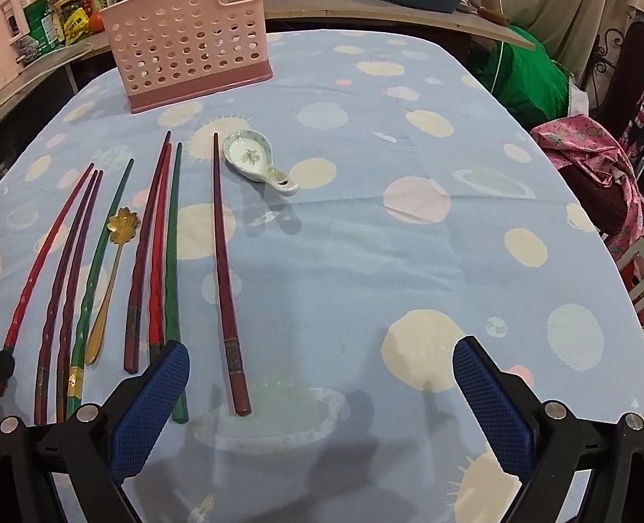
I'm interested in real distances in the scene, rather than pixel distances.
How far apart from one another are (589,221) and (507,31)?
0.675 metres

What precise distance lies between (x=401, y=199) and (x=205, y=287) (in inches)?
5.61

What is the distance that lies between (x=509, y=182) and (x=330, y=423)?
0.229 m

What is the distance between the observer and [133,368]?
0.151m

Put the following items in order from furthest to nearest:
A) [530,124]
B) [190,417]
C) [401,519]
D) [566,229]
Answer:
[530,124], [566,229], [190,417], [401,519]

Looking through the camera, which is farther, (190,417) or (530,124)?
(530,124)

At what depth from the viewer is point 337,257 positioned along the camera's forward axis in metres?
0.195

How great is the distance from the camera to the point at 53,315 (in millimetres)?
169

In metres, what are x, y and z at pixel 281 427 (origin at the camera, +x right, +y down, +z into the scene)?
(-0.019, 0.079, 0.139)

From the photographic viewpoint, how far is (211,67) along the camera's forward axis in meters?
0.318

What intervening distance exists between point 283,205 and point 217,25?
9.65 inches

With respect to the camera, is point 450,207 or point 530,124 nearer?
point 450,207

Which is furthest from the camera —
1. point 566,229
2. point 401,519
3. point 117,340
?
point 566,229

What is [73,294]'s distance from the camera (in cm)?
18.0

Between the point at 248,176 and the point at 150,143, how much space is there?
0.137m

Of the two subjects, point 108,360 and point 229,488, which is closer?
point 229,488

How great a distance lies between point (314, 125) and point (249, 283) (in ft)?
0.548

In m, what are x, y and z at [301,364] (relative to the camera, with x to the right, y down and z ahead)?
(-0.010, 0.052, 0.159)

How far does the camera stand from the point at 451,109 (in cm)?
30.6

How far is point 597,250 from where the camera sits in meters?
0.194

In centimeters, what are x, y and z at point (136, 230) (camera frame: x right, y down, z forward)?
(-13.7, -2.2, 21.4)

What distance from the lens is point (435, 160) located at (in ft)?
0.815

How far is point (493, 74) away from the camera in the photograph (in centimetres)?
71.0
